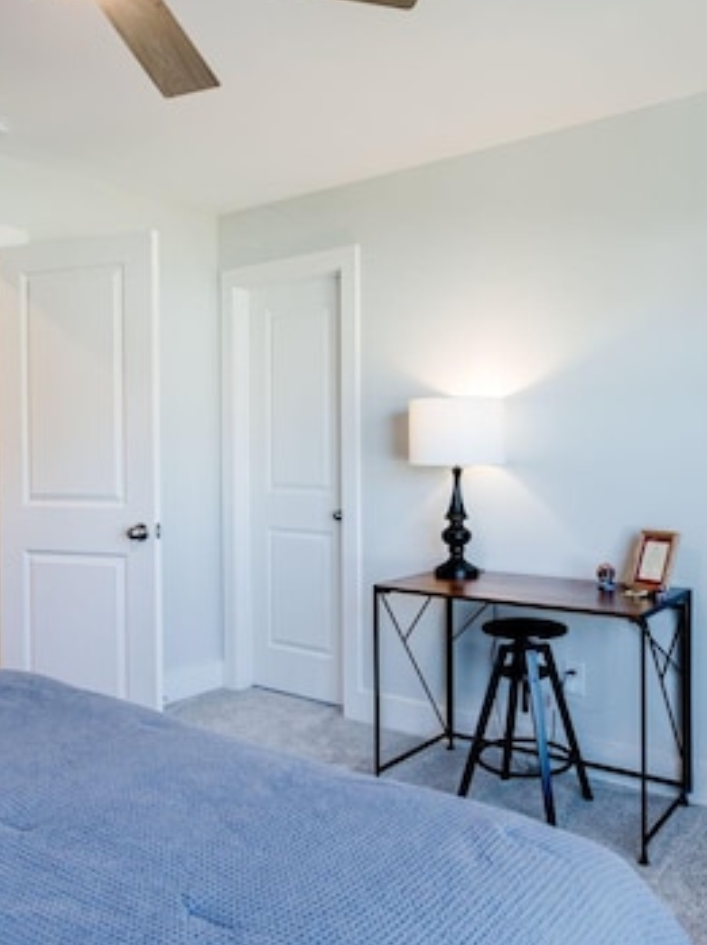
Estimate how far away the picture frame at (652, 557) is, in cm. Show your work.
Edges: (658, 529), (644, 592)
Real size ≈ 21.4 cm
Size in the image = √((658 − 644)² + (592 − 529)²) = 65 px
Focal length ≈ 830 px
Depth = focal length × real size / size in the image = 830 × 21.4 / 65 = 273.3 cm
